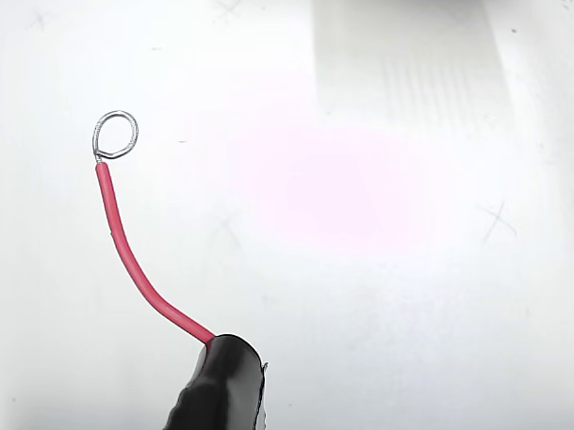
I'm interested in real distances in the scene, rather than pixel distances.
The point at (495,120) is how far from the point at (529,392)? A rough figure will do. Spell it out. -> One hundred twenty-two millimetres.
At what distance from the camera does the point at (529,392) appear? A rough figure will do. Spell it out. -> Two hundred twenty-four millimetres.
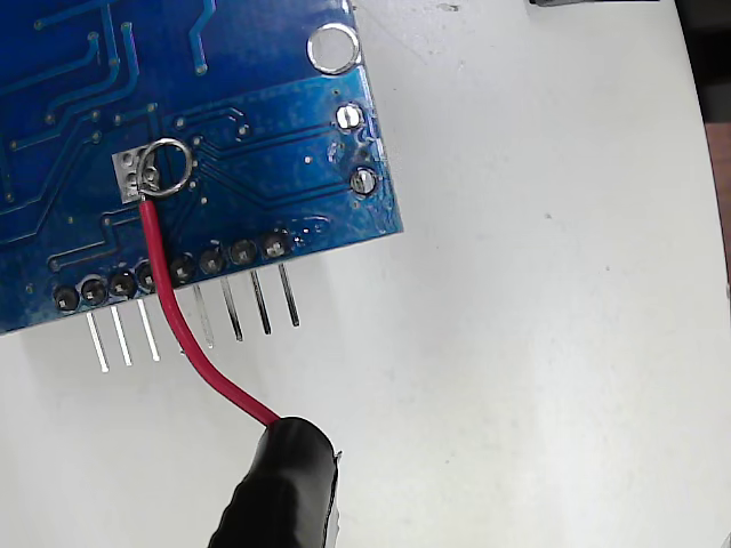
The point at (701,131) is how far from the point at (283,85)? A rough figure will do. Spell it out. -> One hundred forty-five millimetres.
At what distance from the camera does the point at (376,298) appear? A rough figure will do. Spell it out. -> Two hundred thirteen millimetres.
